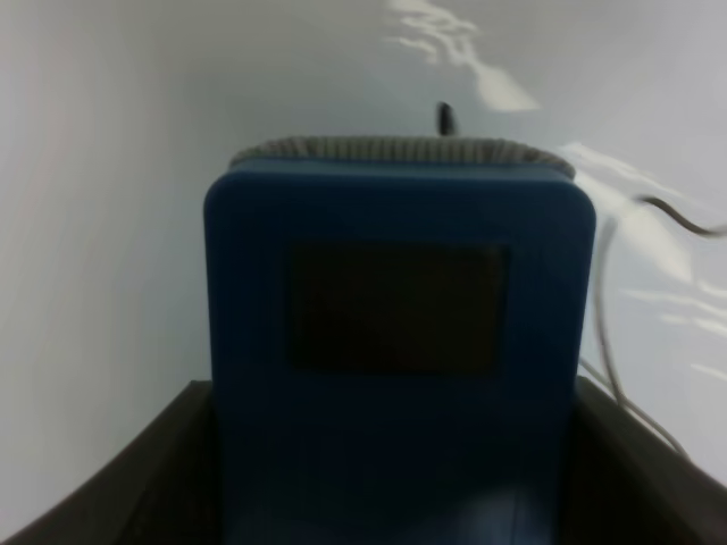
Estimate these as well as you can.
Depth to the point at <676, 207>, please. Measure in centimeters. 21.2
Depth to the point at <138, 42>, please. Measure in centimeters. 21.5
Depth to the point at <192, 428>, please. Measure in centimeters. 10.6
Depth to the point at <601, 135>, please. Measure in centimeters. 21.0
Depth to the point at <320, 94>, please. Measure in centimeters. 21.4
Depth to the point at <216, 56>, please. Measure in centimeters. 21.4
